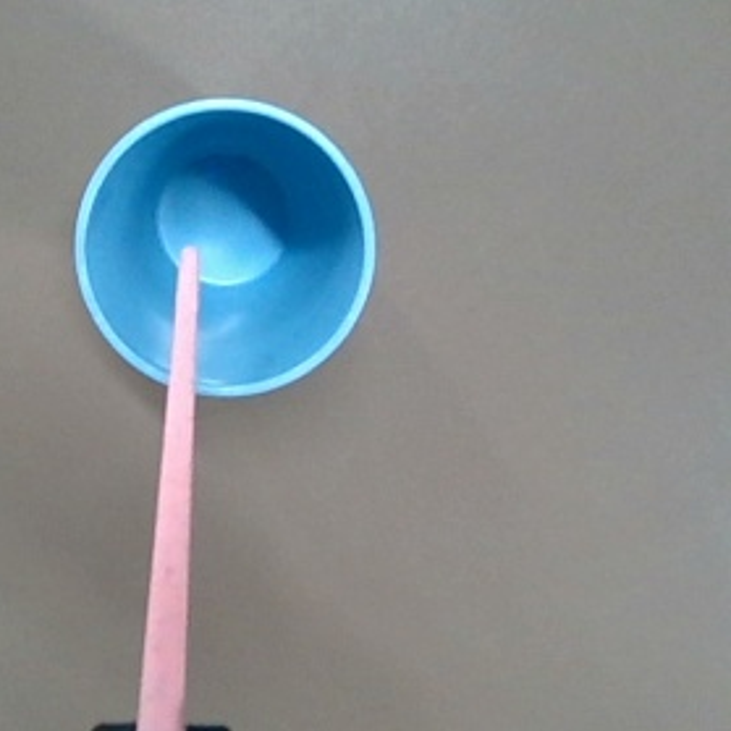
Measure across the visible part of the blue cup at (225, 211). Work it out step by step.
Real span ≈ 7.9 cm
Edge pixels: (225, 100), (225, 394)
Span in the image = 394 - 100 = 294 px
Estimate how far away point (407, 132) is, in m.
0.358
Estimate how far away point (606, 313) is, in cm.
37.7
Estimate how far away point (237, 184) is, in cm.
34.4
